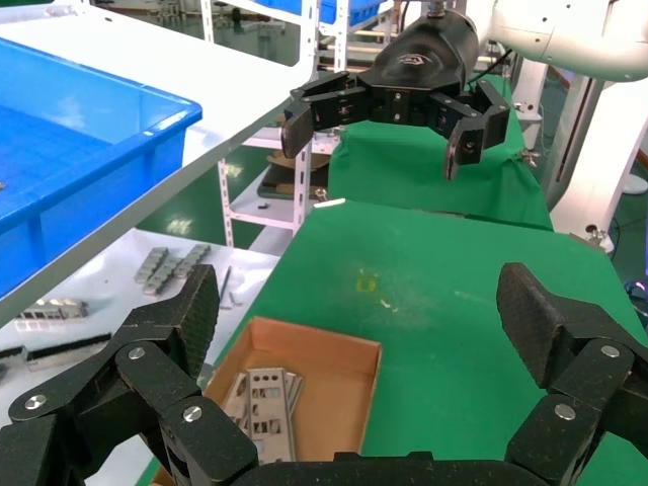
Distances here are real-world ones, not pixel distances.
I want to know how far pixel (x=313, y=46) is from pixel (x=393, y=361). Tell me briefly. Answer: distance from pixel (x=313, y=46) to pixel (x=393, y=361) is roughly 57 cm
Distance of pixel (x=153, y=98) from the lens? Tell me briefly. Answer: Along the camera's viewing axis, pixel (x=153, y=98) is 45 cm out.
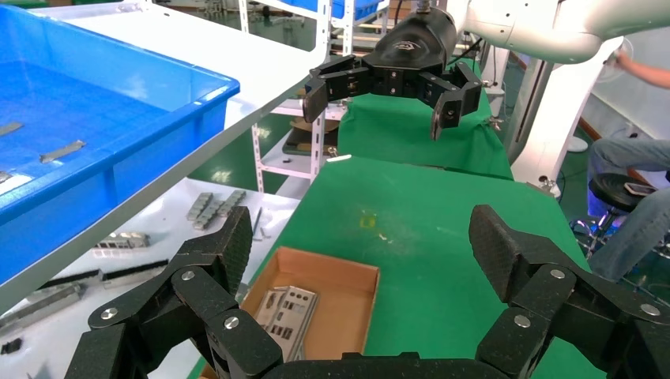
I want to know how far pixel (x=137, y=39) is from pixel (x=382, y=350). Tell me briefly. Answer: distance from pixel (x=137, y=39) to pixel (x=382, y=350) is roughly 74 cm
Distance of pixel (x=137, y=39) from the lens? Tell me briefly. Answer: Along the camera's viewing axis, pixel (x=137, y=39) is 69 cm out.
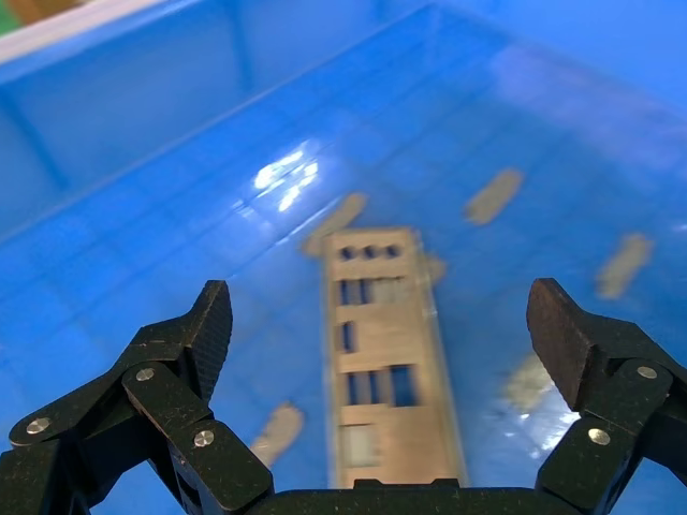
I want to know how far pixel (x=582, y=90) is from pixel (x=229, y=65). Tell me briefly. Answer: distance from pixel (x=582, y=90) to pixel (x=229, y=65) is roughly 23 cm
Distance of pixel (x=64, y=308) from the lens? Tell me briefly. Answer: Along the camera's viewing axis, pixel (x=64, y=308) is 22 cm out.
